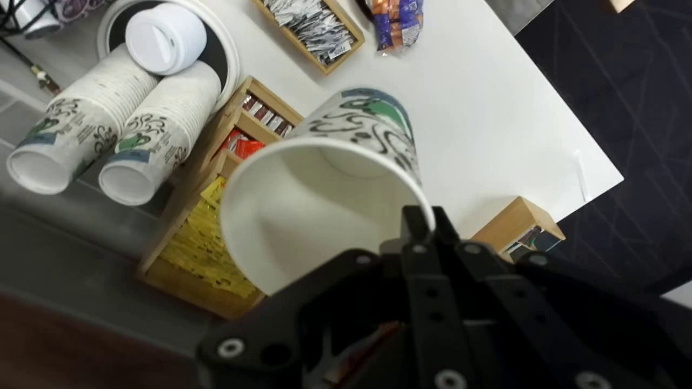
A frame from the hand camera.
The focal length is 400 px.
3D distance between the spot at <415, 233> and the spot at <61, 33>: 28.3 inches.
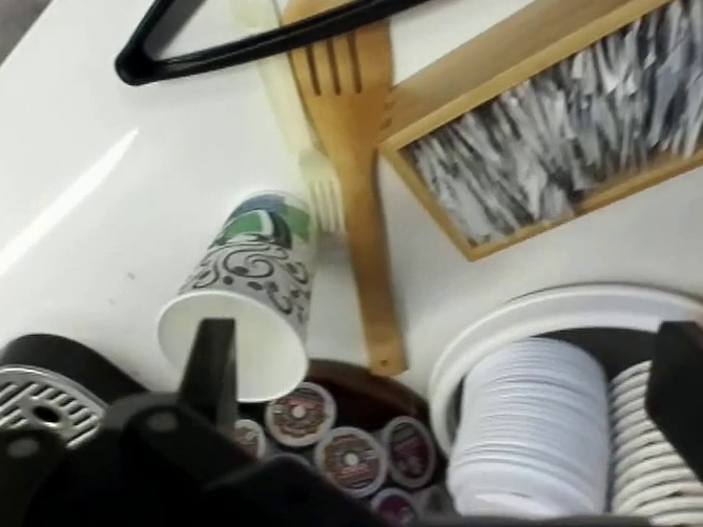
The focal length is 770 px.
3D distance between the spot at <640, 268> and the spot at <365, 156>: 7.1 inches.
